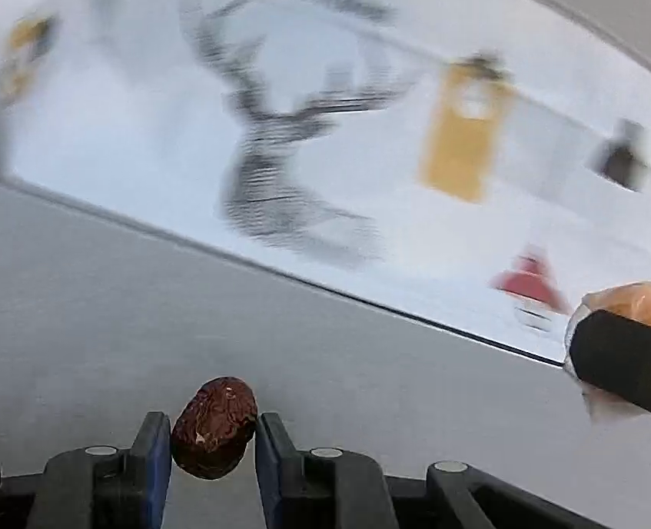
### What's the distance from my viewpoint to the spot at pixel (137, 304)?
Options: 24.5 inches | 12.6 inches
12.6 inches

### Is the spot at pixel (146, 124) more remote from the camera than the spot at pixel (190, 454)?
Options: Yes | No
Yes

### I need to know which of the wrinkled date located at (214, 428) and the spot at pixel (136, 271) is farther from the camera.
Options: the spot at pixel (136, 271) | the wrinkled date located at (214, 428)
the spot at pixel (136, 271)

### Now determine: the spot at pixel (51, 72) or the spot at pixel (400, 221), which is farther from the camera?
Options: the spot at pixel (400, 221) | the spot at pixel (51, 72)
the spot at pixel (400, 221)

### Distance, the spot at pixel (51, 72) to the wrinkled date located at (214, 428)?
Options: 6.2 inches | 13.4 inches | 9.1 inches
13.4 inches

